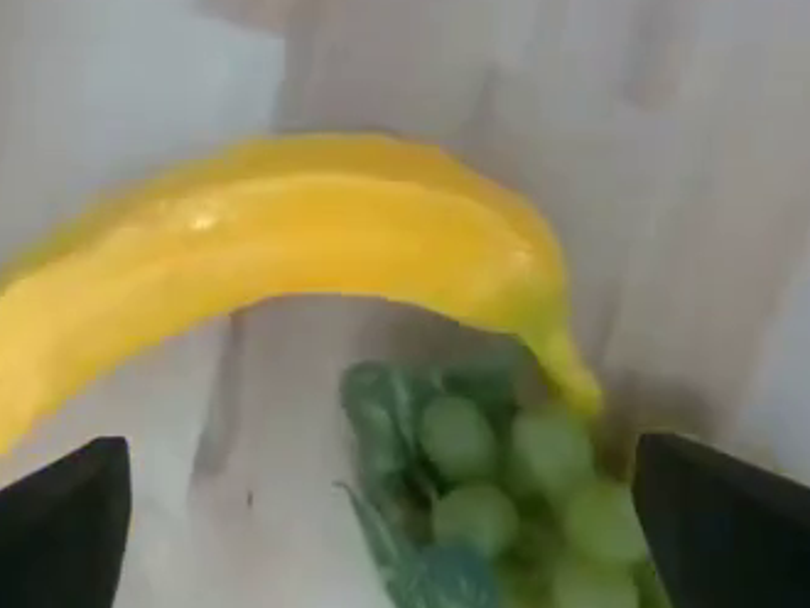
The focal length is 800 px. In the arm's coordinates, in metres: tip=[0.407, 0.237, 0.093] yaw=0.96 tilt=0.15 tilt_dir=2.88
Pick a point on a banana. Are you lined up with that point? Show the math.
Banana: pixel (310, 214)
Spot straight below the gripper: (370, 335)
Error right in the picture ≈ -0.014 m
Error up in the picture ≈ 0.032 m
Picture right, in the arm's axes = (cos(yaw), sin(yaw)) = (cos(0.96), sin(0.96)) = (0.574, 0.819)
Picture up, in the arm's axes = (-sin(yaw), cos(yaw)) = (-0.819, 0.574)
Move = error right × picture right + error up × picture up = -0.014 × (0.574, 0.819) + 0.032 × (-0.819, 0.574) = (-0.034, 0.007) m
New position = tip + move = (0.407, 0.237) + (-0.034, 0.007) = (0.373, 0.244) m
Length of the move = √((-0.034)² + 0.007²) = 0.035 m
Lined up (within 0.02 m)? 0.035 ≥ 0.02, so no
